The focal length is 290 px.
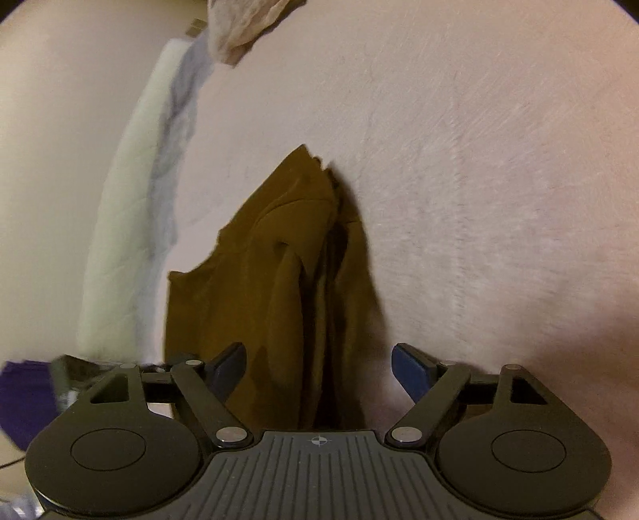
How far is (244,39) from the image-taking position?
0.40 m

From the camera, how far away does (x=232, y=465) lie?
0.05 meters

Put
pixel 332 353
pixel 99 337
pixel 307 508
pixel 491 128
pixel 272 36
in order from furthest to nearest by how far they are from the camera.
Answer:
1. pixel 99 337
2. pixel 272 36
3. pixel 332 353
4. pixel 491 128
5. pixel 307 508

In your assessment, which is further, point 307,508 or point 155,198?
point 155,198

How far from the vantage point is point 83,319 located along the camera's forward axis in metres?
0.88

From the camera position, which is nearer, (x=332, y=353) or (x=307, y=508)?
(x=307, y=508)

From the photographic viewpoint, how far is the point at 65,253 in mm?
905

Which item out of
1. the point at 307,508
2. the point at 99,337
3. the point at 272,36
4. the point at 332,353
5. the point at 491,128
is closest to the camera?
the point at 307,508

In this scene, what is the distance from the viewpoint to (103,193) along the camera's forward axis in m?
1.02

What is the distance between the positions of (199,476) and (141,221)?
1.21 meters

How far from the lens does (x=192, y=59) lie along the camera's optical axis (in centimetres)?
92.5

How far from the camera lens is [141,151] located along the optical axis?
1008 mm

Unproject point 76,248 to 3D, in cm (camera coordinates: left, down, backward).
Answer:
(99.8, -10.7, -93.8)

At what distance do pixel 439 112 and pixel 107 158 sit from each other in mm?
1450

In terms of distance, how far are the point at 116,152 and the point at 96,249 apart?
47.6cm

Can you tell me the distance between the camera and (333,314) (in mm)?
156

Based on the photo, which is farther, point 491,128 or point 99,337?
point 99,337

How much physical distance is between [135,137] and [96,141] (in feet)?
0.89

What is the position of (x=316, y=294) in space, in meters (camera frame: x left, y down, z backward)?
(-0.003, 0.011, -0.152)

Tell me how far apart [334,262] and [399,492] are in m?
0.13

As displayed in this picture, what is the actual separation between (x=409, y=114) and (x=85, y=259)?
1.29 metres

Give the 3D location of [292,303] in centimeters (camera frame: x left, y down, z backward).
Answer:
(0.9, 1.5, -14.4)

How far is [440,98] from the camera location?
4.98 inches
